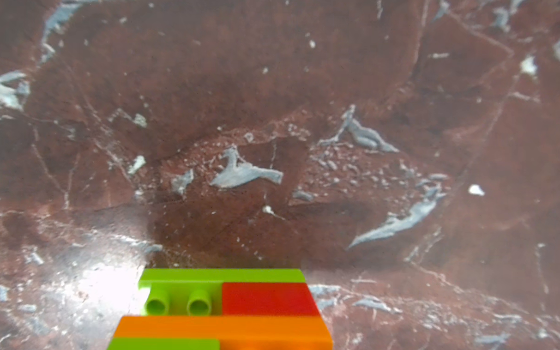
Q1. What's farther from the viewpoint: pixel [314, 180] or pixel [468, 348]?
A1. pixel [468, 348]

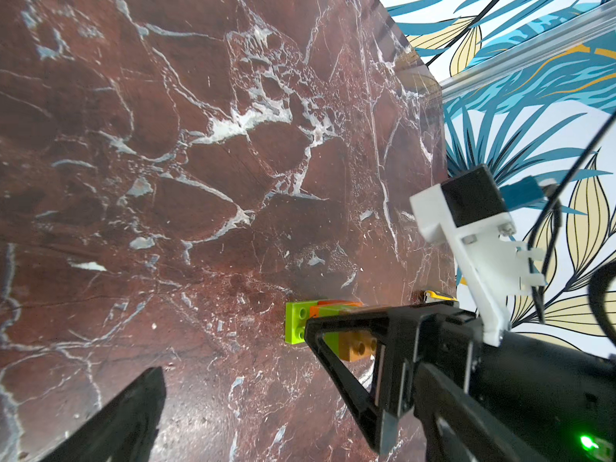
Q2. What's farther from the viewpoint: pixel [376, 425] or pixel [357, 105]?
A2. pixel [357, 105]

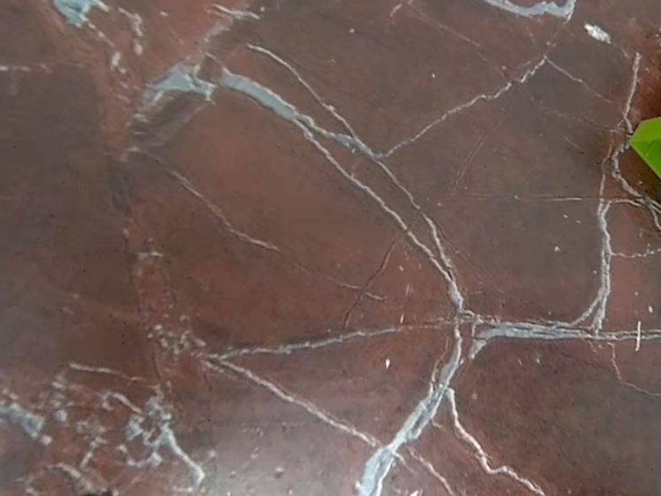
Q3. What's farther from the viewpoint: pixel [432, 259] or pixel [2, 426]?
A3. pixel [432, 259]

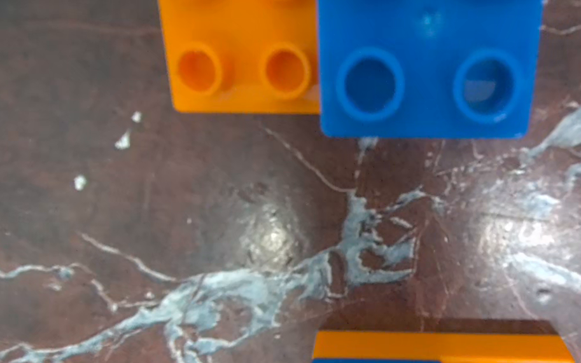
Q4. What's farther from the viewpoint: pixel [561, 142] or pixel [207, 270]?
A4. pixel [207, 270]

